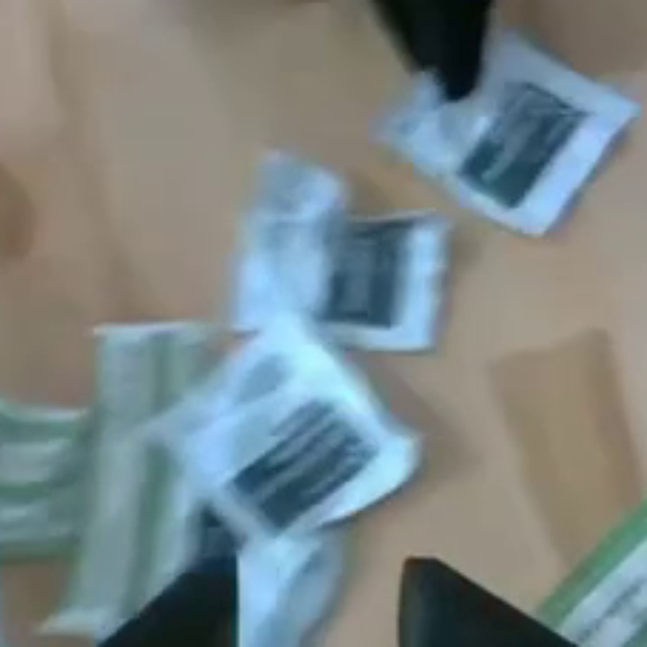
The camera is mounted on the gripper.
A gripper closing on the dark printed label at (537, 121) needs an opening of about 0.7 in.
From the viewpoint of this photo, the dark printed label at (537, 121) is 10.0 in away.
